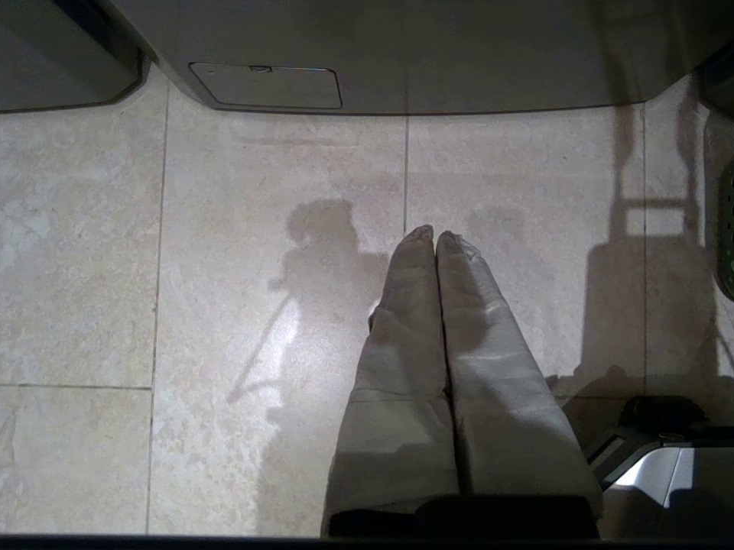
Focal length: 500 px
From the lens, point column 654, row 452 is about 41.1 cm away.
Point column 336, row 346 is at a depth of 67.9 cm.
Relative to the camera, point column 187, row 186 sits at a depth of 69.7 cm.
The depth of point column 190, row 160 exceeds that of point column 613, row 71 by 13.5 cm.
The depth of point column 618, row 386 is 65.7 cm.
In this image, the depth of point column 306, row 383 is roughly 67.8 cm.
